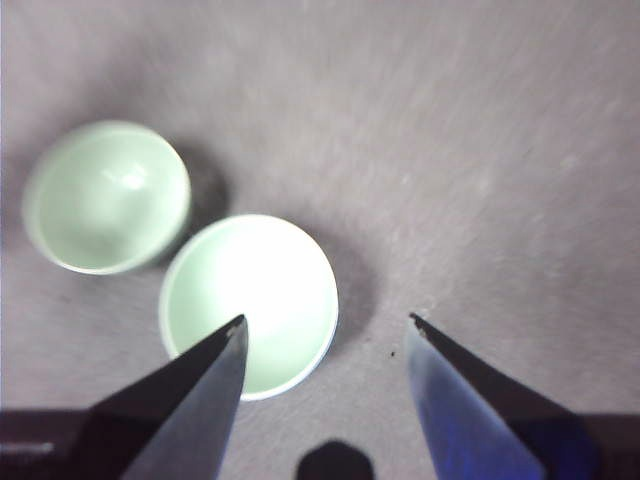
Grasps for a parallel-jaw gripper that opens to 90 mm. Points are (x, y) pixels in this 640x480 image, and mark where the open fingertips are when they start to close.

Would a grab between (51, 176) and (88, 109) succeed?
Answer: No

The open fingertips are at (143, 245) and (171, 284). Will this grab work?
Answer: Yes

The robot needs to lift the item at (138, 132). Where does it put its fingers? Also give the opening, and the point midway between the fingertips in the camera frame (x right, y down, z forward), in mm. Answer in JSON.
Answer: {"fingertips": [[143, 206], [192, 136]], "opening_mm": 80, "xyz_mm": [-148, -63, 419]}

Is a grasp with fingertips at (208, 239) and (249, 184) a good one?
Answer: No

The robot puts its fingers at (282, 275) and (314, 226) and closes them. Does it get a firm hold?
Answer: Yes

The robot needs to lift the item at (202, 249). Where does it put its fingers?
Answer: [[290, 269], [320, 237]]

